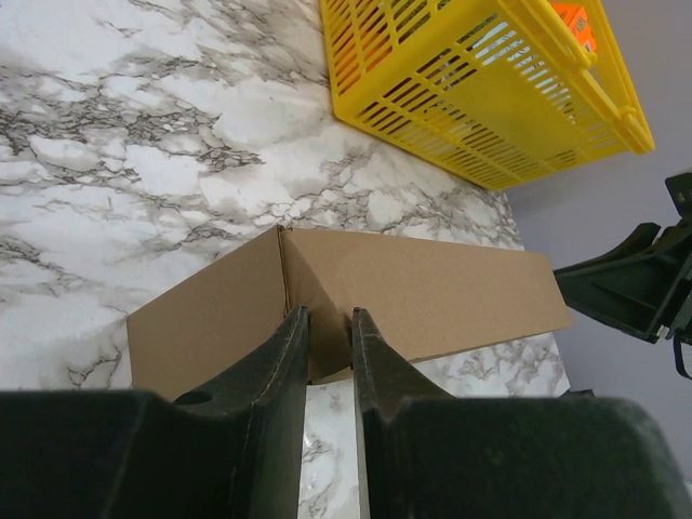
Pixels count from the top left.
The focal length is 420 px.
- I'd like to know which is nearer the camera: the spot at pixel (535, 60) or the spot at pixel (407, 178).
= spot at pixel (535, 60)
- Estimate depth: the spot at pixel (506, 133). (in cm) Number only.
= 54.6
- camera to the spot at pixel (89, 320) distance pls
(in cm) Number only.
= 26.8
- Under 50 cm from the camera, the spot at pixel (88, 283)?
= Yes
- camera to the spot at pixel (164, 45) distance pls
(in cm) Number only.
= 36.8
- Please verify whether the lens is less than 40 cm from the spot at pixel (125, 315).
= Yes
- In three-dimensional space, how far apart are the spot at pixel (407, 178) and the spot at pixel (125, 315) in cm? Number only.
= 40.3
